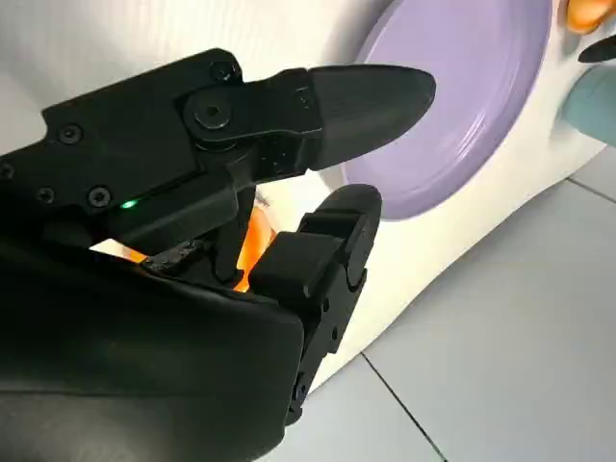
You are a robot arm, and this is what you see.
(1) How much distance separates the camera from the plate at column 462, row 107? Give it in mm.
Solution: around 302 millimetres
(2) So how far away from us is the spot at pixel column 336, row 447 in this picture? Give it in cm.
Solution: around 48.4 centimetres
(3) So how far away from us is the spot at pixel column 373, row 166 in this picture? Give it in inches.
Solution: around 11.3 inches
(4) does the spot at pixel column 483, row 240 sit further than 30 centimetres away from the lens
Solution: yes
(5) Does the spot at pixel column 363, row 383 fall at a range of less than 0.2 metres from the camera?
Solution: no
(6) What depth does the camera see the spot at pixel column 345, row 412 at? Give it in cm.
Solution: around 50.7 centimetres
